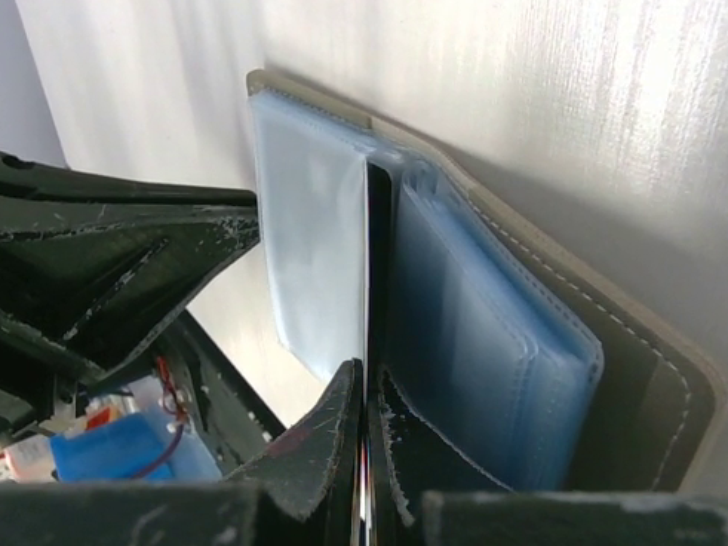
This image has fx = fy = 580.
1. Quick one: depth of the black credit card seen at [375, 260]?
13.5 centimeters
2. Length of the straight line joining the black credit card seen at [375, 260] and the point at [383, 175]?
1.9 centimeters
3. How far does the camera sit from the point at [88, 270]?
19.4 centimeters
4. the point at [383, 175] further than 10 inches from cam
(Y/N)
N
